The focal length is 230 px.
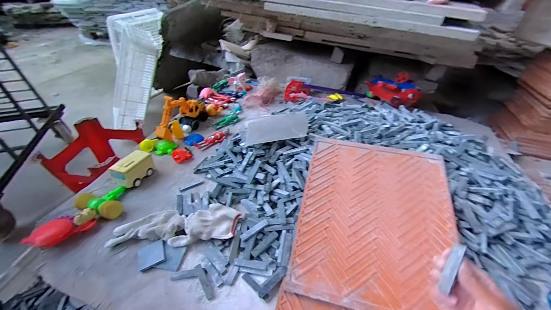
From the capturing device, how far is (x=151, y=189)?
0.593 m

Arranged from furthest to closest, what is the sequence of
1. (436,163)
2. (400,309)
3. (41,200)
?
(41,200), (436,163), (400,309)

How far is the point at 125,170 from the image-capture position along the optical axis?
0.547m

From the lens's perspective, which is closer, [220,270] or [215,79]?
[220,270]

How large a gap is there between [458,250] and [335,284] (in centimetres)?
21.0

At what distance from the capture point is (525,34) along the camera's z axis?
782mm

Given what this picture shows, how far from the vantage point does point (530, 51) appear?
885 mm

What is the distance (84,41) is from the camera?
201.9 centimetres

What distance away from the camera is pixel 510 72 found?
0.977 metres

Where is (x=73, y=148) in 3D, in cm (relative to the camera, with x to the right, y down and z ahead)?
(-77.3, -2.3, 89.7)

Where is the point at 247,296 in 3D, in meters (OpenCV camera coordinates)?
(-0.052, 0.259, 0.430)

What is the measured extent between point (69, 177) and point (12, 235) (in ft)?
0.780

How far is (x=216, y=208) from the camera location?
0.520 meters

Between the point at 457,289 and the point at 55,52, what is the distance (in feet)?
8.642

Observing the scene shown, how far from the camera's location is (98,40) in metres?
2.116

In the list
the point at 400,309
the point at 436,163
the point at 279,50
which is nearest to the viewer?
the point at 400,309

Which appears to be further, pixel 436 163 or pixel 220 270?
pixel 436 163

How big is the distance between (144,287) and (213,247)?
0.133 metres

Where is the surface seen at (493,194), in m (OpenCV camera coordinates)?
(0.481, 0.087, 0.517)

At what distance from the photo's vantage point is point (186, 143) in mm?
729

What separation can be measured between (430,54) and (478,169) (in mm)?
461

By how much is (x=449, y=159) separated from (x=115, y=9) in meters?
2.740

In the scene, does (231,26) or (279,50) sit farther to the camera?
(231,26)
